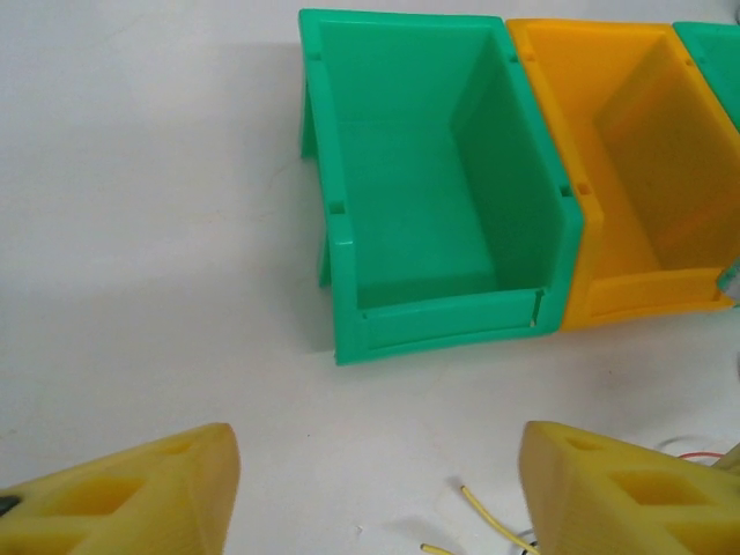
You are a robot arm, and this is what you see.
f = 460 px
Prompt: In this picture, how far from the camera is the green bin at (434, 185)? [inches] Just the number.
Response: 11.8

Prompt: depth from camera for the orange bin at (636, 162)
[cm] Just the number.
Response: 31.7

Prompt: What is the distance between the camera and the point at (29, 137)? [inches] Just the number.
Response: 10.6

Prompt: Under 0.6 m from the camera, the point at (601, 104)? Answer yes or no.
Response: Yes

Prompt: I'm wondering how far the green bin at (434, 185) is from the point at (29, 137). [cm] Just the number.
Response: 24.8

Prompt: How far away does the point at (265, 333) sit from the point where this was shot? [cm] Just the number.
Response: 24.6

